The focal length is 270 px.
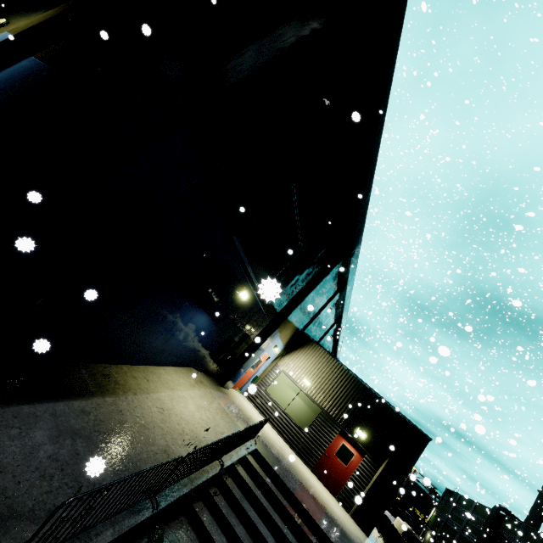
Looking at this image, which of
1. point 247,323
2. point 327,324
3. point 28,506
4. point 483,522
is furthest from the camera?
point 483,522

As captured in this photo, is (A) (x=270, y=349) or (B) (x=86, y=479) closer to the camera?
(B) (x=86, y=479)

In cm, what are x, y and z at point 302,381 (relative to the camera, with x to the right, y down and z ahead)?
(176, 623, 1539)

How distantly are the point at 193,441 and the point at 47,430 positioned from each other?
10.5 ft

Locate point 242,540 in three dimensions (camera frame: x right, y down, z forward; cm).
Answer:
(-63, 582, 588)

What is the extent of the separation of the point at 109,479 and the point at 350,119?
9.92 m

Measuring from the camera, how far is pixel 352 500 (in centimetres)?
1248

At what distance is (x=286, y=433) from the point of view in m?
14.2

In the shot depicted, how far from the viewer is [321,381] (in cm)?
1522

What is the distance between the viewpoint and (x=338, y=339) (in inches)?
1010

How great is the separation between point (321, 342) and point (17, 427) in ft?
66.6

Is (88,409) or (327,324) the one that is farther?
(327,324)

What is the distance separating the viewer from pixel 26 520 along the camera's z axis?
3.26 m

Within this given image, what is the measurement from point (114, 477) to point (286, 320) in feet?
30.6

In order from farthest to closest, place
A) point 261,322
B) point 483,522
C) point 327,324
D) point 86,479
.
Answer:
point 483,522
point 327,324
point 261,322
point 86,479

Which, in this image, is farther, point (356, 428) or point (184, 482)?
point (356, 428)

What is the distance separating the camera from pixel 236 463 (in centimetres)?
744

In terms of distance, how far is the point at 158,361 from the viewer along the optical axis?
8.29 m

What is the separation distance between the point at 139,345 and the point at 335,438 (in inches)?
453

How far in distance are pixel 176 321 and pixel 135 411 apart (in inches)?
96.7

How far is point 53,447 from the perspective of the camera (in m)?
4.19

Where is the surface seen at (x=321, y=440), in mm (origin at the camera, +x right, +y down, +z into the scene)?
(2528, 8621, 13828)

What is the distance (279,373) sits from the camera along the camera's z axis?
625 inches
